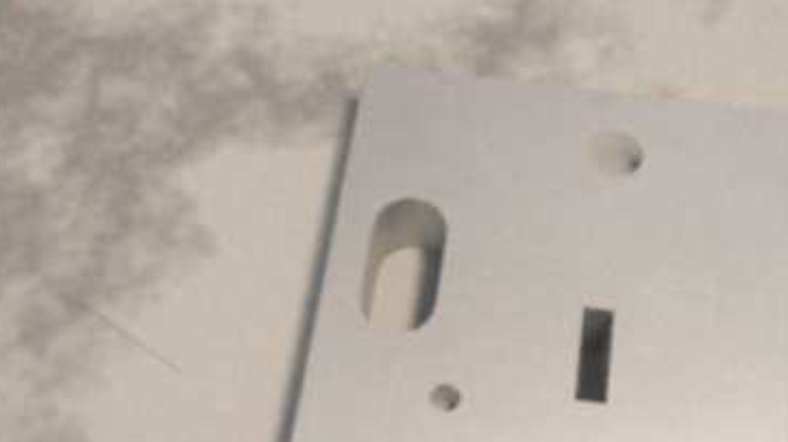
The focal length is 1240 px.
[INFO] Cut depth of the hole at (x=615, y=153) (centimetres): 0.7
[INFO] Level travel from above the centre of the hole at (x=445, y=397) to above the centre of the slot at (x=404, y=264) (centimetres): 3.1
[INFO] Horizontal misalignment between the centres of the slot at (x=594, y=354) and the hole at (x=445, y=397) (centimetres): 3.1
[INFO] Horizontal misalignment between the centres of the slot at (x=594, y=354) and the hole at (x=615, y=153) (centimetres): 4.8
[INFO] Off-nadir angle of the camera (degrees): 30
